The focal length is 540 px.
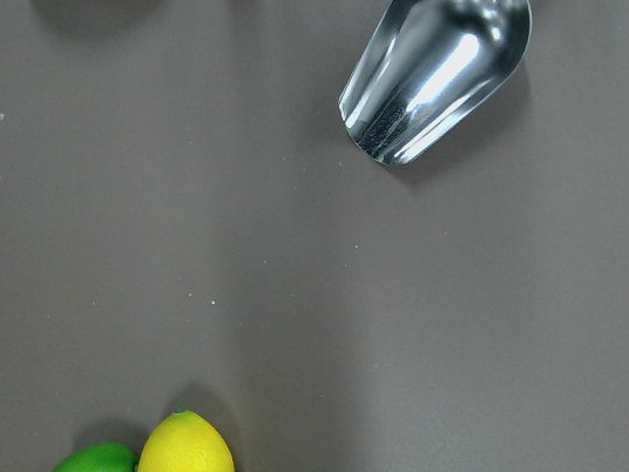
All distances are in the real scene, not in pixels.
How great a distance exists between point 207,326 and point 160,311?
41 millimetres

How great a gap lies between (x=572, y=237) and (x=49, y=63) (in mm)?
441

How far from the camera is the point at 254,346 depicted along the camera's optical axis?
1.366ft

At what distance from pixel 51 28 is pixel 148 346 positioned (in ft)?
0.929

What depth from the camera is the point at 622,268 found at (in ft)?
1.213

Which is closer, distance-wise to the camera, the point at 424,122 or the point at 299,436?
the point at 424,122

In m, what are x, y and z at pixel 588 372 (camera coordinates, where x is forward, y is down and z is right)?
(0.371, 0.094, 0.188)

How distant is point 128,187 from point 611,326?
1.234 feet

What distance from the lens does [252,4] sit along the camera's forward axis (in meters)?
0.431

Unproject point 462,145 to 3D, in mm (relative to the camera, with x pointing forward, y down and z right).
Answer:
(394, -67, 109)

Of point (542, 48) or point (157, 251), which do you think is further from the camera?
point (157, 251)

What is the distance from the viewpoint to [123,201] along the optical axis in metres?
0.443

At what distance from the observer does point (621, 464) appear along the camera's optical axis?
1.195ft

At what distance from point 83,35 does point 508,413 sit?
449 millimetres

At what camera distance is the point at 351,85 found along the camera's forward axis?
1.284ft

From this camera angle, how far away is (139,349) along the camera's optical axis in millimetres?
434

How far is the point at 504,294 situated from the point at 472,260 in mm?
32

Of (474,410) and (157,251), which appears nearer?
(474,410)

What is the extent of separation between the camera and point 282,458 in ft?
1.338

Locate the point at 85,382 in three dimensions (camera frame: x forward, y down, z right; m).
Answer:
(0.441, 0.116, -0.183)

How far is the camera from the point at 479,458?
0.382 m
